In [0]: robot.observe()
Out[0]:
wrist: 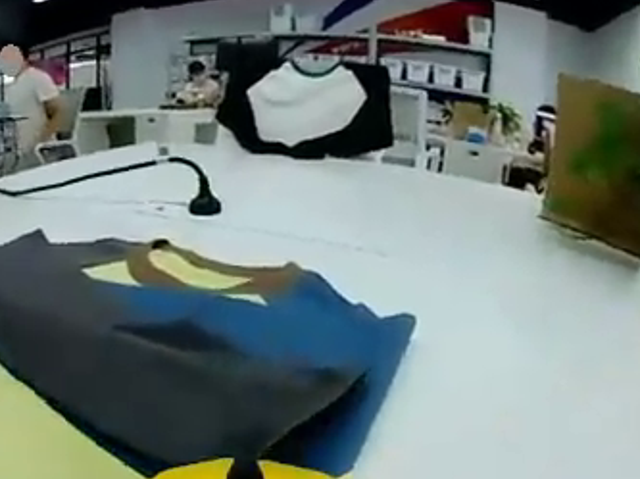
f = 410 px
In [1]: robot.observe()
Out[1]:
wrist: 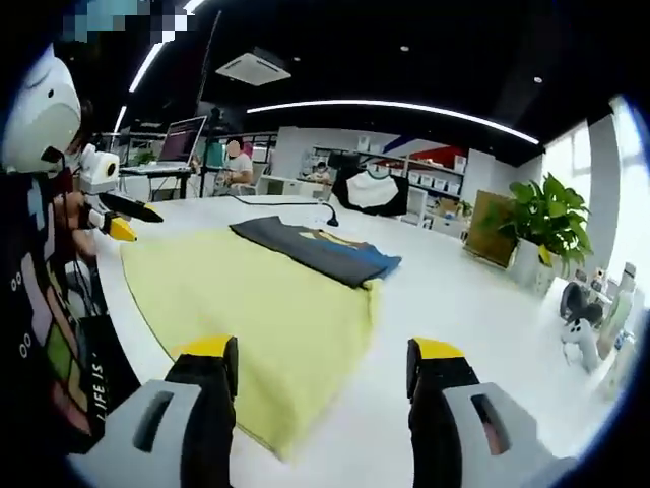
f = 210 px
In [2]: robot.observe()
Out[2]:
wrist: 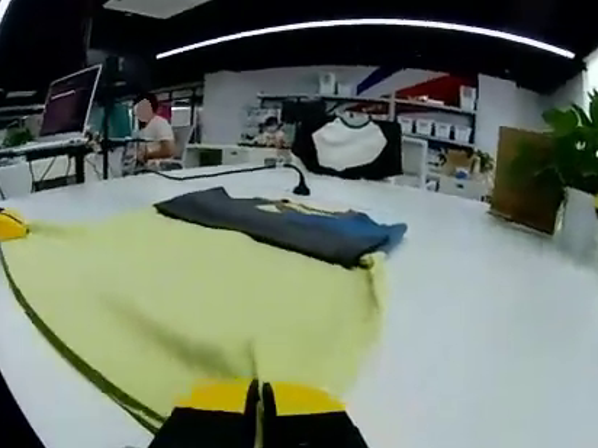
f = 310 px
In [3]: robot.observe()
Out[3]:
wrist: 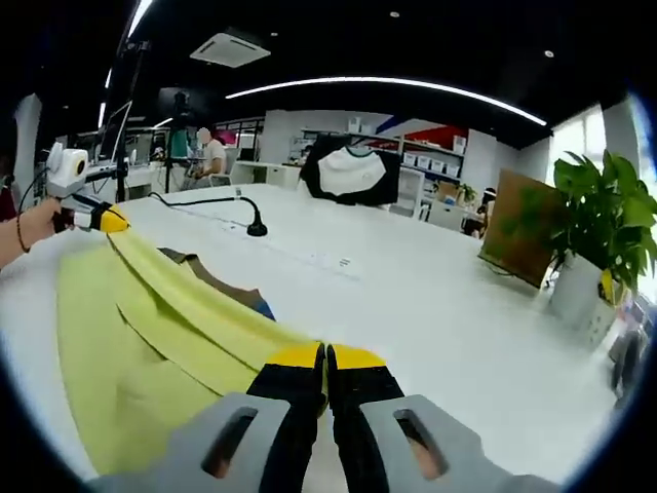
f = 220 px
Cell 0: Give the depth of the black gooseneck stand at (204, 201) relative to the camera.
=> Estimated at 1.4 ft.
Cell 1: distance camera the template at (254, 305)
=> Estimated at 0.7 ft.
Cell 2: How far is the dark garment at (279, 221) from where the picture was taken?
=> It's roughly 1.3 ft from the lens.
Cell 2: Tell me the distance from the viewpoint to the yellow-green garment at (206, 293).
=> It's about 0.7 ft away.
